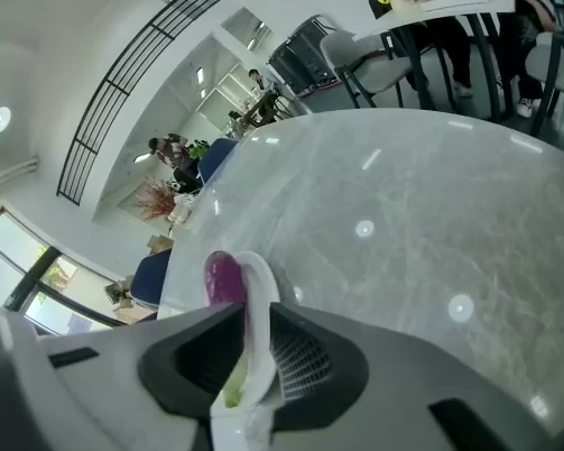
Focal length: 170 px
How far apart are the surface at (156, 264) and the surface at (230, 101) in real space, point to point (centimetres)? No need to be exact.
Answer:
672 cm
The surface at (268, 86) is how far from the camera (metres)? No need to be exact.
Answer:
2.61 m
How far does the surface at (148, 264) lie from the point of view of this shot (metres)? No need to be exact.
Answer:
0.74 m
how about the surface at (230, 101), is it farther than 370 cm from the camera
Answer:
Yes
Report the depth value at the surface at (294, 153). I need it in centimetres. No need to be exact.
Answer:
31 cm
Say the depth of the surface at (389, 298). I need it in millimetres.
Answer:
105 mm
